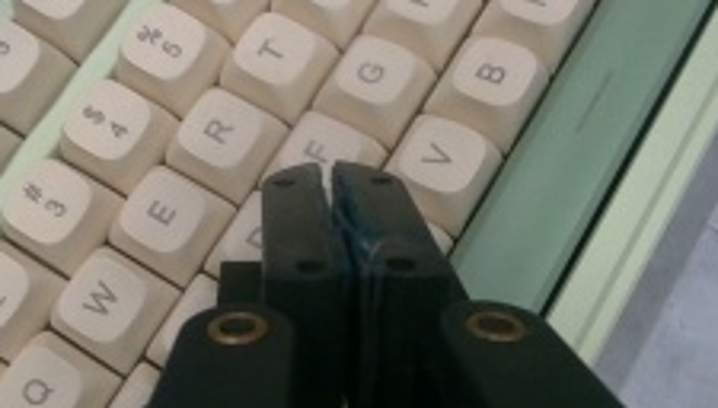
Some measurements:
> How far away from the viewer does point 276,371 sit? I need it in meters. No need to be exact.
around 0.07 meters
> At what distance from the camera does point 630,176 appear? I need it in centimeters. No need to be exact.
around 13 centimeters
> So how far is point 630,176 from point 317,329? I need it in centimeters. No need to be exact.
around 7 centimeters
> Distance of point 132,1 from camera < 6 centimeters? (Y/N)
N
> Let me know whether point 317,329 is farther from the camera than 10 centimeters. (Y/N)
N
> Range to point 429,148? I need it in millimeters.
around 125 millimeters
